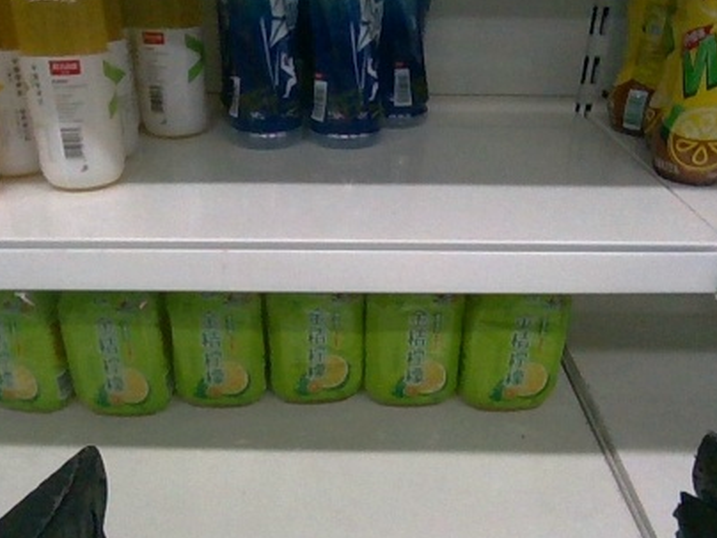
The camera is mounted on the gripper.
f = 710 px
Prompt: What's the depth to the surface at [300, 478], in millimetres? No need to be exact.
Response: approx. 641 mm

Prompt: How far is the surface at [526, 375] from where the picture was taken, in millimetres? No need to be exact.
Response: approx. 705 mm

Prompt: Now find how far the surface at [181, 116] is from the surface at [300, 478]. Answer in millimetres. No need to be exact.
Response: approx. 357 mm

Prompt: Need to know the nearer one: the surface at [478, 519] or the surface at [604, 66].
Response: the surface at [478, 519]

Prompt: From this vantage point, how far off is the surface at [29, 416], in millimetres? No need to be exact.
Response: approx. 702 mm

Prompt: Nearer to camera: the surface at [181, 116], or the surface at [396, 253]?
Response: the surface at [396, 253]

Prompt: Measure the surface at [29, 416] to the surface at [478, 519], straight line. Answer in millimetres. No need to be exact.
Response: approx. 454 mm

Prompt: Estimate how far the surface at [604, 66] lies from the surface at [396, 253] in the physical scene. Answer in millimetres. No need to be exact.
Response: approx. 430 mm

